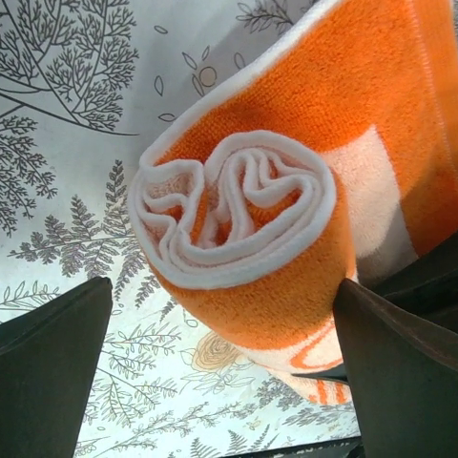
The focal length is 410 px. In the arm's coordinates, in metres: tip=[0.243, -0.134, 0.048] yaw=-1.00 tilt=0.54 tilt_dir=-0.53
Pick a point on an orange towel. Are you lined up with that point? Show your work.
Orange towel: pixel (311, 176)
Going straight down, the gripper lands at: (220, 286)
Offset right in the image ~ 0.028 m
Offset up in the image ~ 0.043 m
Image right, in the arm's axes = (cos(yaw), sin(yaw)) = (cos(-1.00), sin(-1.00)) = (0.540, -0.841)
Image up, in the arm's axes = (-sin(yaw), cos(yaw)) = (0.841, 0.540)
Move = offset right * image right + offset up * image up = 0.028 * (0.540, -0.841) + 0.043 * (0.841, 0.540) = (0.051, 0.000) m
Target = tip + move = (0.243, -0.134) + (0.051, 0.000) = (0.294, -0.134) m
Length of the move = sqrt(0.051**2 + 0.000**2) = 0.051 m
Lined up (within 0.02 m)? 0.051 >= 0.02, so no
